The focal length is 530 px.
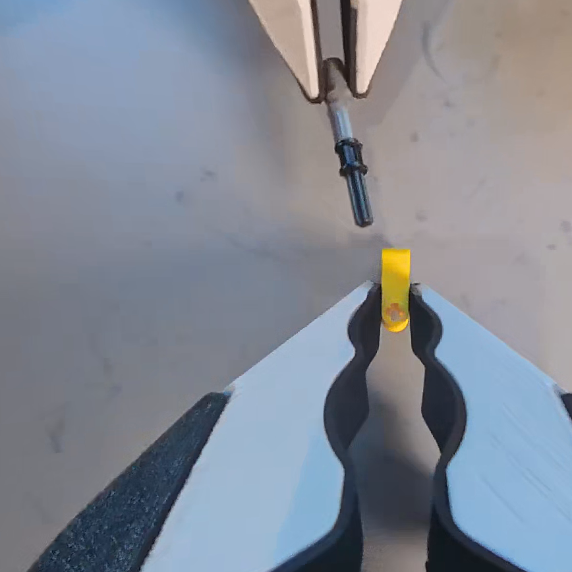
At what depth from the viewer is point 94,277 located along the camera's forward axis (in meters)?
0.169

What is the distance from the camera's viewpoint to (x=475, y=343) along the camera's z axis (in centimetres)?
10.2

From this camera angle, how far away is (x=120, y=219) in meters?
0.173

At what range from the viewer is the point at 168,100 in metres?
0.181

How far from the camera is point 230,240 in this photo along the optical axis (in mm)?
167

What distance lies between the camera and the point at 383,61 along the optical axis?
0.175 m

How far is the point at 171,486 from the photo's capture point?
0.262ft

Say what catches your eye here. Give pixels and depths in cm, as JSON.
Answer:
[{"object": "pin", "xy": [350, 163], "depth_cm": 13.9}]
